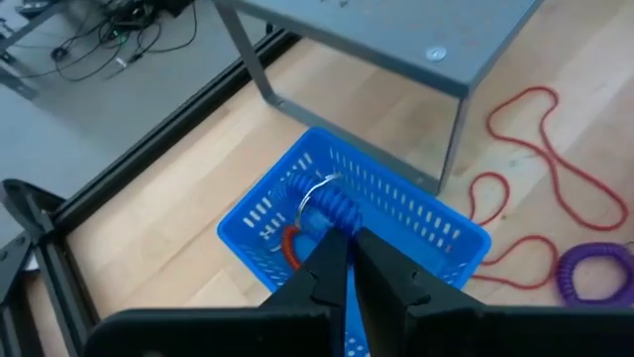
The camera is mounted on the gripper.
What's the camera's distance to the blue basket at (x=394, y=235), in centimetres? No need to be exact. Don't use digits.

Twenty-six centimetres

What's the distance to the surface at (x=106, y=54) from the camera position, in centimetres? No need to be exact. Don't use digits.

Two hundred ten centimetres

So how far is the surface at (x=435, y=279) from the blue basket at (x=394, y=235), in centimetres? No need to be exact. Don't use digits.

Nineteen centimetres

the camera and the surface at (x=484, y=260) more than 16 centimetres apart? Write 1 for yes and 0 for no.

1

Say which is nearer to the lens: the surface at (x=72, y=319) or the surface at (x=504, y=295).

The surface at (x=504, y=295)

